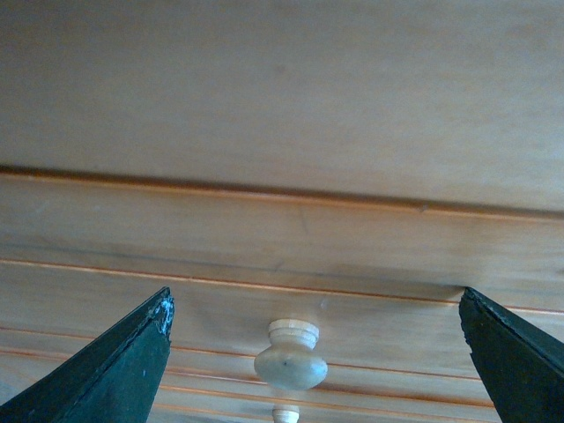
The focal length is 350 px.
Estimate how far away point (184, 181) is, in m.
0.071
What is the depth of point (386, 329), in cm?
12.0
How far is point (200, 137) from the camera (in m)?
0.064
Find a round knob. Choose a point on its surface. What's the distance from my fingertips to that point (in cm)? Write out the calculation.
Where the fingertips would meet: at (310, 294), depth ≈ 10.0 cm
Round knob: at (288, 366), depth ≈ 11.2 cm
Forward = object depth − fingertip depth = 11.2 − 10.0 = 1.2 cm
Right of the fingertips ≈ -0.6 cm
Down from the fingertips ≈ 2.6 cm
Distance = √(forward² + right² + down²) = √(1.2² + (-0.6)² + 2.6²) = 2.9 cm
